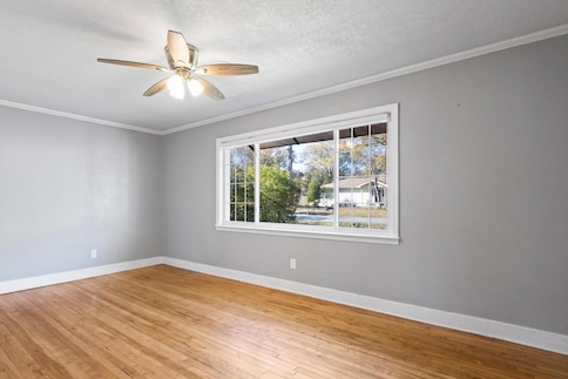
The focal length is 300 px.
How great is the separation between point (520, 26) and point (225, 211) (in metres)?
3.93

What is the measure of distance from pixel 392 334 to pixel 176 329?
199cm

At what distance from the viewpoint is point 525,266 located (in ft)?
8.98

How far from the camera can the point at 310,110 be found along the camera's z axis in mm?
3945

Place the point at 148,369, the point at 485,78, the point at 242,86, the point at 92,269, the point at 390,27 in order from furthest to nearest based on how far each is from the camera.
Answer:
the point at 92,269 > the point at 242,86 > the point at 485,78 > the point at 390,27 > the point at 148,369

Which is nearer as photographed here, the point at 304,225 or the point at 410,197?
the point at 410,197

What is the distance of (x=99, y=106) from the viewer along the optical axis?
4.00 m

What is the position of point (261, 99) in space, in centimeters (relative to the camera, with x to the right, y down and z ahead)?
(-34, -120, 404)

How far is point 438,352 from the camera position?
2.48 meters

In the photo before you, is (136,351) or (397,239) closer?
(136,351)

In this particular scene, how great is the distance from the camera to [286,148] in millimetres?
4312

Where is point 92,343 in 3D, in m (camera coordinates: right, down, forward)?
(-1.66, 1.32, 2.33)

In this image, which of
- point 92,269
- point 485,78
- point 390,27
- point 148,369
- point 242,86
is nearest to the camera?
point 148,369

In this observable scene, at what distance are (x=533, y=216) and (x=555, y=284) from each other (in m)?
0.55

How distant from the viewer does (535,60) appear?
280 cm

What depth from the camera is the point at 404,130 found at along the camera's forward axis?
3.32 metres

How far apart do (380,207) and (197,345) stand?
93.0 inches

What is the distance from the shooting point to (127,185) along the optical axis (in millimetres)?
5070

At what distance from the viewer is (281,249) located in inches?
161

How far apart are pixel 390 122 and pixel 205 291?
3.05 metres

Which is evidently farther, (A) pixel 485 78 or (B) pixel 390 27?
(A) pixel 485 78

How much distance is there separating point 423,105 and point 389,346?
7.60 feet

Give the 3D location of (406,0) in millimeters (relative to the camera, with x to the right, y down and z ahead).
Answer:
(798, -1262, 2174)
